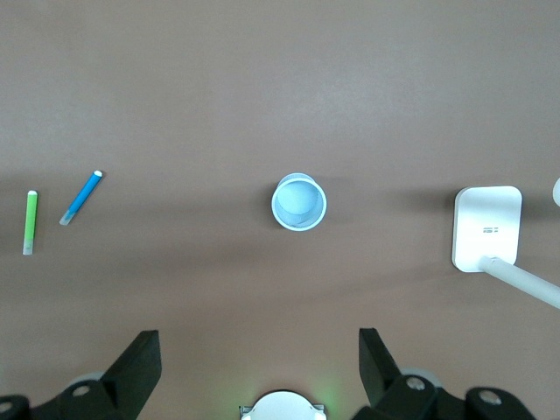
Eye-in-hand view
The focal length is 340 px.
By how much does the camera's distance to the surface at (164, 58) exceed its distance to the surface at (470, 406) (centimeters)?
51.7 cm.
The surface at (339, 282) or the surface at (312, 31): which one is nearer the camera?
The surface at (312, 31).
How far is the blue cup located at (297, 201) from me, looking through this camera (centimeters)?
65.2 cm.
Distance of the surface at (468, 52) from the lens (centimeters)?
60.1 cm.
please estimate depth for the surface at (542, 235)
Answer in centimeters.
66.4 cm.
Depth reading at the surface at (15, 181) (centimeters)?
65.8 cm.
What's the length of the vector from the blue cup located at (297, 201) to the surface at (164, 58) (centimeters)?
35.9 cm.
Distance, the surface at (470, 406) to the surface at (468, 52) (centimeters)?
67.2 cm.
